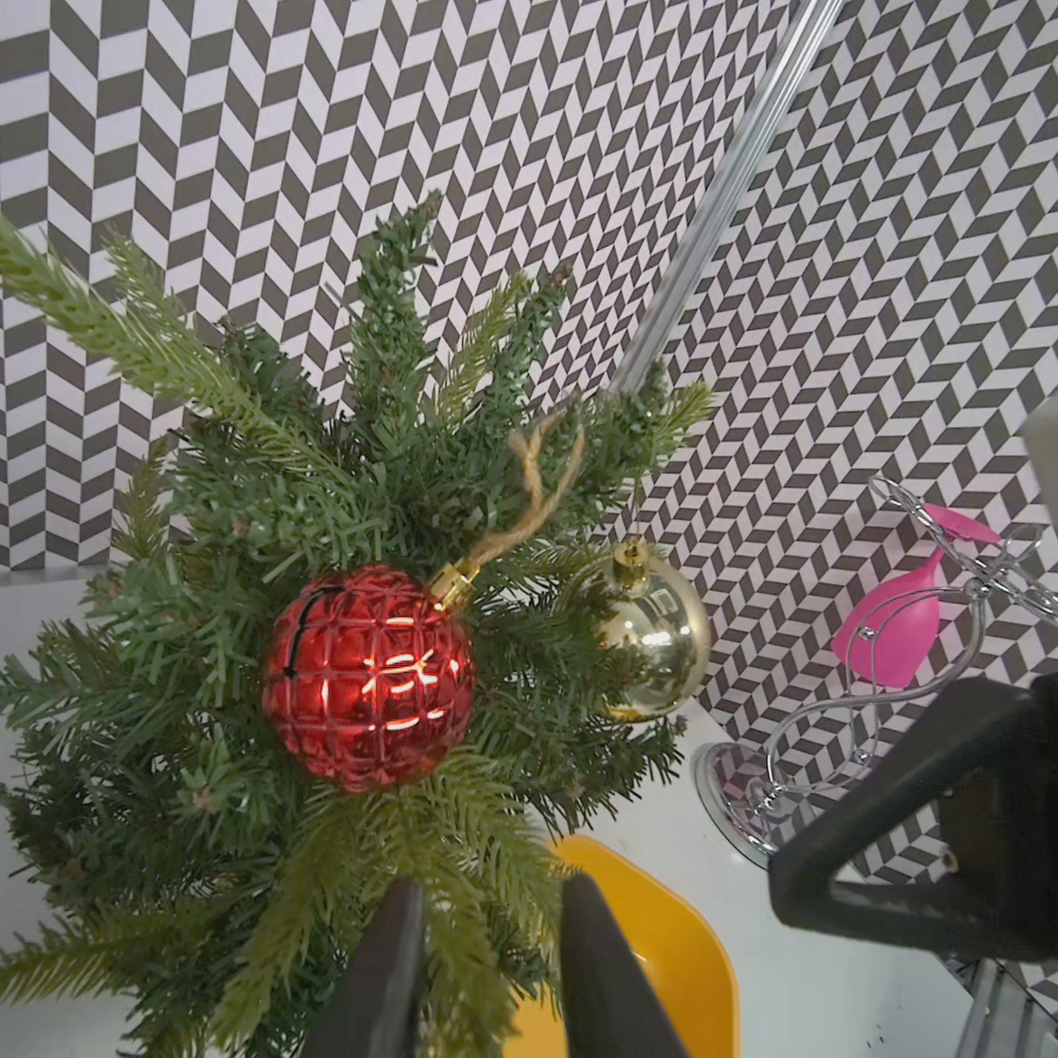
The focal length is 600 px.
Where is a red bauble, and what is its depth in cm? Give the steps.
Location: (368, 672)
Edge pixels: (290, 604), (444, 754)
Size in the image = sqrt((444 - 290)^2 + (754 - 604)^2) = 215 px
True size ≈ 5.2 cm
Depth = focal length * true size / size in the image = 600 * 5.2 / 215 = 14.5 cm
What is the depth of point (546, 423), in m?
0.140
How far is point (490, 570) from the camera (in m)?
0.193
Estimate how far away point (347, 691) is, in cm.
14.1
